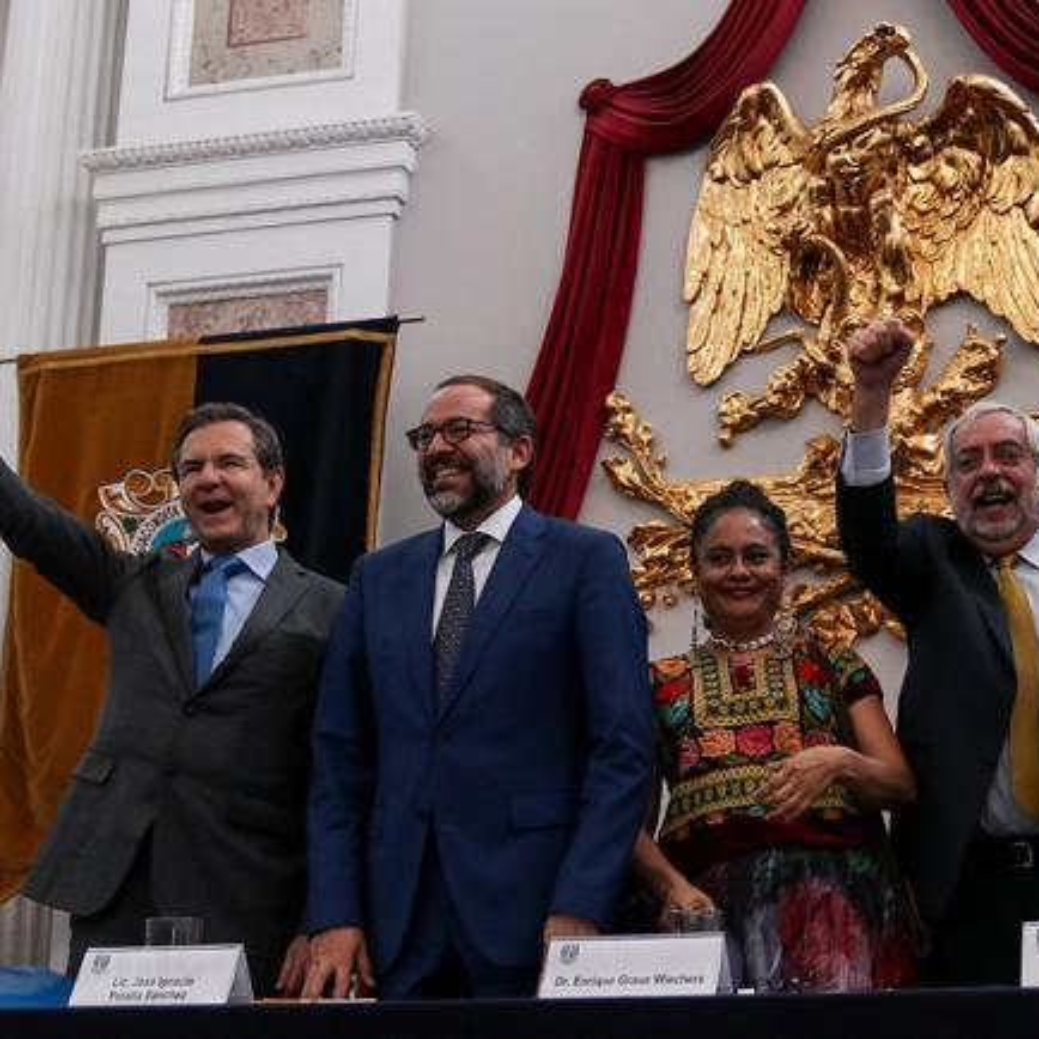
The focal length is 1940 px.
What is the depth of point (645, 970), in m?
1.875
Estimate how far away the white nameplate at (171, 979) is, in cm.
196.0
